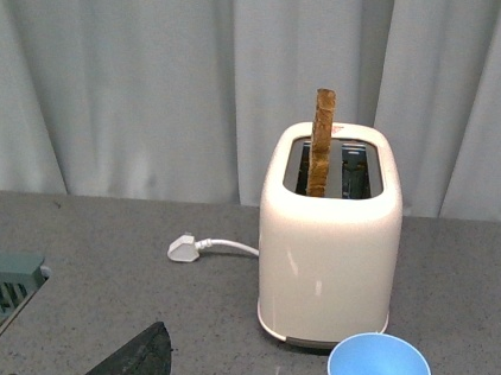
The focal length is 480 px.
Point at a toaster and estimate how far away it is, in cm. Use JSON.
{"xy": [330, 248], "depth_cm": 40.9}
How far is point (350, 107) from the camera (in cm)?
64.0
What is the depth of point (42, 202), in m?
0.710
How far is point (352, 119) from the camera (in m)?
0.650
